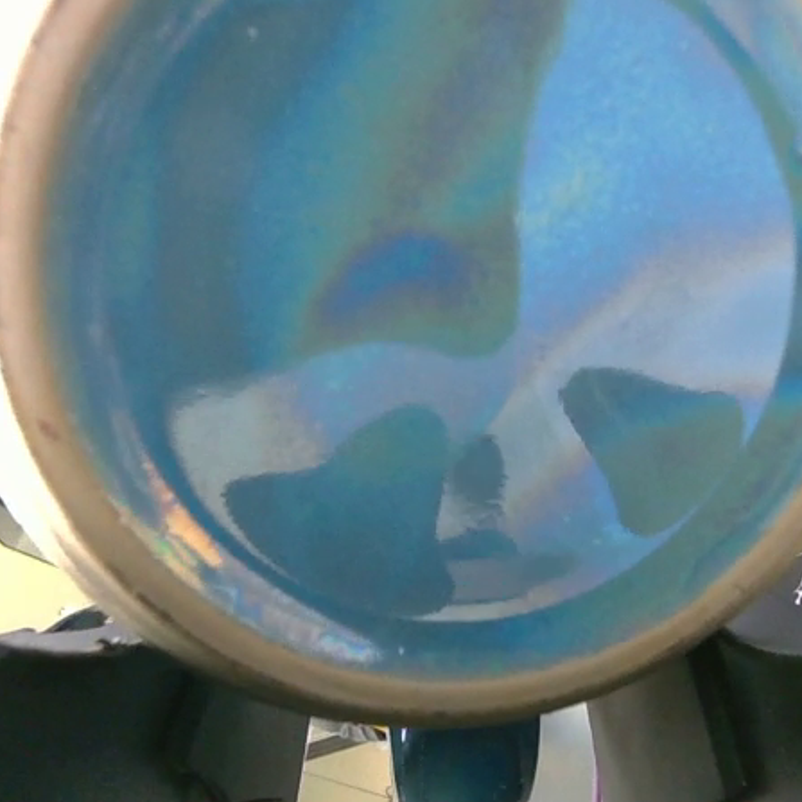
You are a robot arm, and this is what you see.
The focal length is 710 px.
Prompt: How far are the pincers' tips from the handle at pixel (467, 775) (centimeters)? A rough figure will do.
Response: 6 cm

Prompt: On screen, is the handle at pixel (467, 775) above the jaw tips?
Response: no

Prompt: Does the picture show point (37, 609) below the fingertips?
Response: yes

